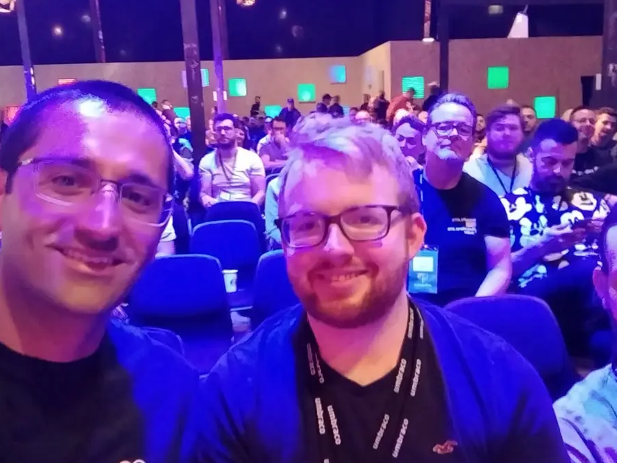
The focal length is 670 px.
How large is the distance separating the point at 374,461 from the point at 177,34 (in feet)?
54.2

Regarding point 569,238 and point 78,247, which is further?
point 569,238

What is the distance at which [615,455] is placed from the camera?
1.25 m

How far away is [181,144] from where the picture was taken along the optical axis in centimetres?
878

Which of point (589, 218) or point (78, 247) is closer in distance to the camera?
point (78, 247)

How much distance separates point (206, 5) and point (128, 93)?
16160mm

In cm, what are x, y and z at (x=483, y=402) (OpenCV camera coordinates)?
(31, 30, 118)

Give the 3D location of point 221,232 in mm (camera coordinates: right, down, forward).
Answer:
(-525, 5, 4059)

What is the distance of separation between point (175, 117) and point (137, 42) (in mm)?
6445

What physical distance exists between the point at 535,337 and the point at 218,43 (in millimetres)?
9819

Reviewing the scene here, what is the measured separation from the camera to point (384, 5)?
15.8 metres

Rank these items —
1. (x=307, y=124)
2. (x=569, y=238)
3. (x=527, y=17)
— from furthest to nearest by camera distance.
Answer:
(x=527, y=17), (x=569, y=238), (x=307, y=124)

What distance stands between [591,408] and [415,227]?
0.51m

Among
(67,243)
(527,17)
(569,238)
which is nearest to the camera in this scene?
(67,243)

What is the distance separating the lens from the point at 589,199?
324 cm

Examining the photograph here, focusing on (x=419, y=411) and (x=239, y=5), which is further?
(x=239, y=5)

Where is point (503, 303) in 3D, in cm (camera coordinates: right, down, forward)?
(57, 21, 197)

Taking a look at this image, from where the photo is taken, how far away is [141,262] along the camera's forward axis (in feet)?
3.72

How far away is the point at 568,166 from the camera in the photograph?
313cm

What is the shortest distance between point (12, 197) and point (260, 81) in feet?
49.0

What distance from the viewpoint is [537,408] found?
1181 millimetres

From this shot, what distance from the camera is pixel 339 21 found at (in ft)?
54.3

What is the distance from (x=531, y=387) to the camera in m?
1.19
